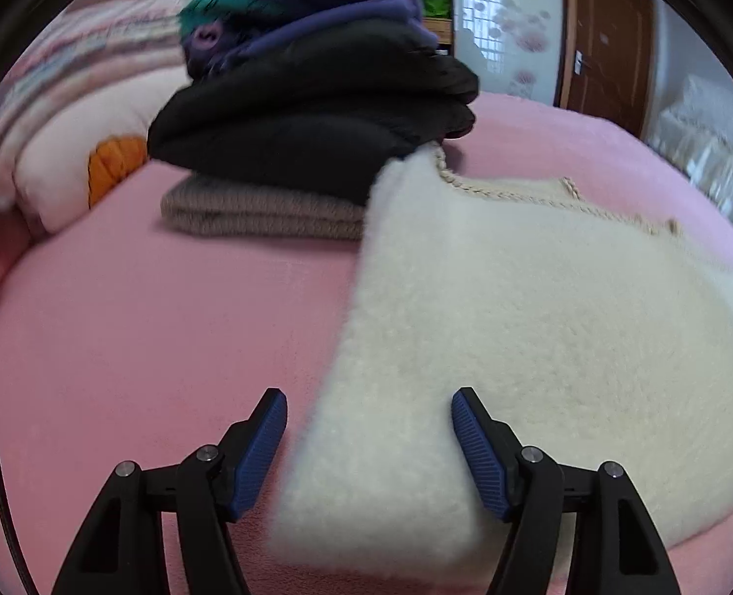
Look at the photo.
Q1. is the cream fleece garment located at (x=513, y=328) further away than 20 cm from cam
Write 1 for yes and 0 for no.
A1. 0

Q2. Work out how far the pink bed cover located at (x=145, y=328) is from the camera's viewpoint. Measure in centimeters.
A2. 15.6 cm

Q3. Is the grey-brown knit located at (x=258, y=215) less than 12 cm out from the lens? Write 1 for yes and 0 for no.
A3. 0

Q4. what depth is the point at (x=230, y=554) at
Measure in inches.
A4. 1.6 in

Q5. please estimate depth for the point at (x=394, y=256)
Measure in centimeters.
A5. 14.5 cm

